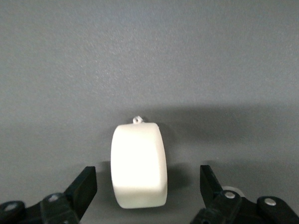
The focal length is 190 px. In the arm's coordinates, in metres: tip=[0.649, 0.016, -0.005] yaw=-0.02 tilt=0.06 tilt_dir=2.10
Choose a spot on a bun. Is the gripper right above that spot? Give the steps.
Bun: pixel (138, 164)
Spot straight below the gripper: (148, 179)
Offset right in the picture ~ -0.002 m
Offset up in the picture ~ 0.027 m
Picture right, in the arm's axes = (cos(yaw), sin(yaw)) = (cos(-0.02), sin(-0.02)) = (1.000, -0.020)
Picture up, in the arm's axes = (-sin(yaw), cos(yaw)) = (0.020, 1.000)
Move = offset right * picture right + offset up * picture up = -0.002 * (1.000, -0.020) + 0.027 * (0.020, 1.000) = (-0.001, 0.027) m
New position = tip + move = (0.649, 0.016) + (-0.001, 0.027) = (0.648, 0.043) m
Length of the move = sqrt((-0.001)**2 + 0.027**2) = 0.027 m
Lined up (within 0.02 m)? 0.027 >= 0.02, so no
